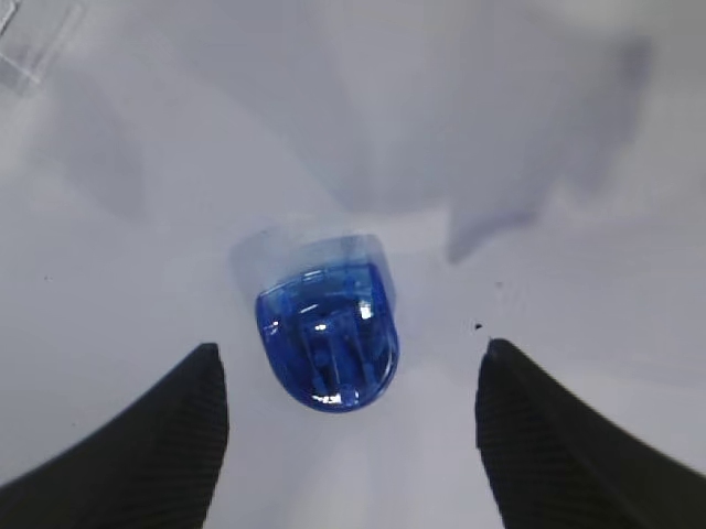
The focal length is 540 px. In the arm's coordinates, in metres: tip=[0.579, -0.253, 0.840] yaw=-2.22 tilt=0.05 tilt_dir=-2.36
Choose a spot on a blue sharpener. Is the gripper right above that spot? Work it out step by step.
Blue sharpener: pixel (329, 341)
Going straight down, the gripper lands at: (342, 290)
Offset right in the picture ≈ -0.005 m
Offset up in the picture ≈ -0.014 m
Picture right, in the arm's axes = (cos(yaw), sin(yaw)) = (cos(-2.22), sin(-2.22)) = (-0.605, -0.797)
Picture up, in the arm's axes = (-sin(yaw), cos(yaw)) = (0.797, -0.605)
Move = offset right × picture right + offset up × picture up = -0.005 × (-0.605, -0.797) + (-0.014) × (0.797, -0.605) = (-0.008, 0.012) m
New position = tip + move = (0.579, -0.253) + (-0.008, 0.012) = (0.571, -0.241) m
Distance to move = √((-0.008)² + 0.012²) = 0.014 m
Lined up (within 0.02 m)? 0.014 < 0.02, so yes
